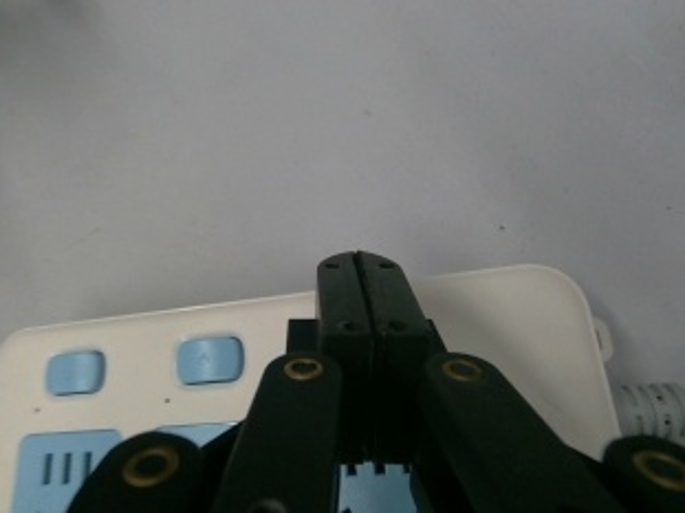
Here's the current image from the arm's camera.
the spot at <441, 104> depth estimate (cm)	16.5
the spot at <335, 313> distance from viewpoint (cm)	8.0
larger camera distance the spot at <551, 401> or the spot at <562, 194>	spot at <562, 194>
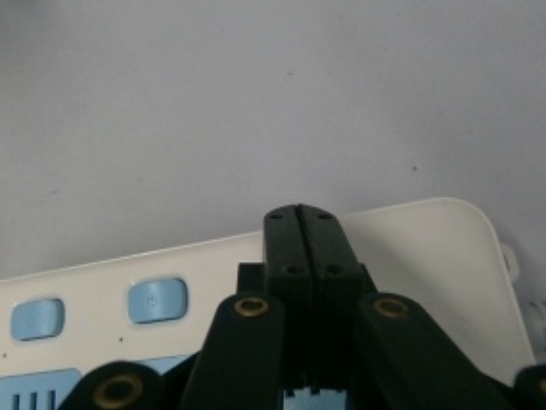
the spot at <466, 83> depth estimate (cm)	14.7
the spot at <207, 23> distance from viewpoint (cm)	18.3
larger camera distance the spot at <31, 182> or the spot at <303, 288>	spot at <31, 182>
